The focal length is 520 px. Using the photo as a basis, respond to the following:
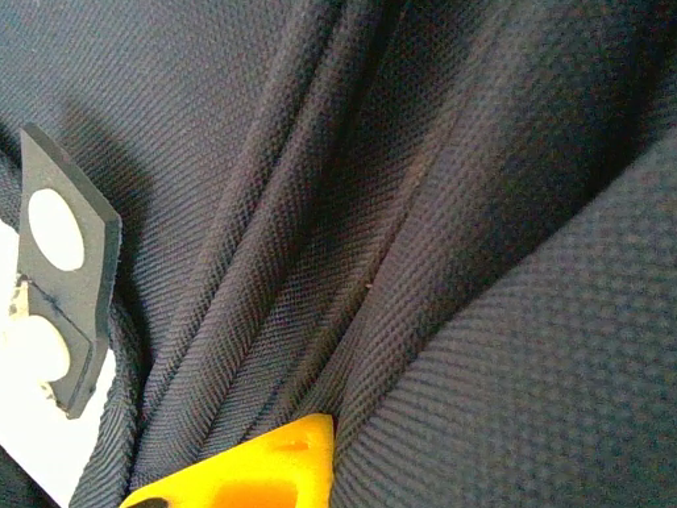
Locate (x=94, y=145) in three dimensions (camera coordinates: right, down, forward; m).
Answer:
(-0.053, -0.024, 0.112)

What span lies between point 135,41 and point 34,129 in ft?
0.093

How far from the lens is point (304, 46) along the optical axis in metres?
0.078

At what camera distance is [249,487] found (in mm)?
71

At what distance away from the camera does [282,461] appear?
0.074 metres

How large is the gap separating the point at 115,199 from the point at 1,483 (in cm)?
10.5

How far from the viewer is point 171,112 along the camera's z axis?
0.329 ft

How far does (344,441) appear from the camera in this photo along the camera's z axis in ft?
0.237

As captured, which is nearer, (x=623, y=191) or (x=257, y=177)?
(x=623, y=191)

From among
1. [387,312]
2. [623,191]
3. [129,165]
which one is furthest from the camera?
[129,165]

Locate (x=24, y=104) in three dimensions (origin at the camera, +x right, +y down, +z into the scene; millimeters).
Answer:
(-75, -36, 123)

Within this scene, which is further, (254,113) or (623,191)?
(254,113)

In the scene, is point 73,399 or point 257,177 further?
point 73,399

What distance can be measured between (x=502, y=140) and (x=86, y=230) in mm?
81

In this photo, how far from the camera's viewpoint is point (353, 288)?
0.294 feet

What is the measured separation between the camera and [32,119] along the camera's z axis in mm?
122

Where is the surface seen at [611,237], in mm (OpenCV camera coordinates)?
(27, -2, 52)

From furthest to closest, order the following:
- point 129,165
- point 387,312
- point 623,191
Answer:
point 129,165
point 387,312
point 623,191

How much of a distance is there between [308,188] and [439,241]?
0.092 ft

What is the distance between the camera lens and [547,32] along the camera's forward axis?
2.36 inches

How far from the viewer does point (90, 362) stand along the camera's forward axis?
0.383ft

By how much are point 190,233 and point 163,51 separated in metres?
0.035

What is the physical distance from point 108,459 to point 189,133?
7.8cm
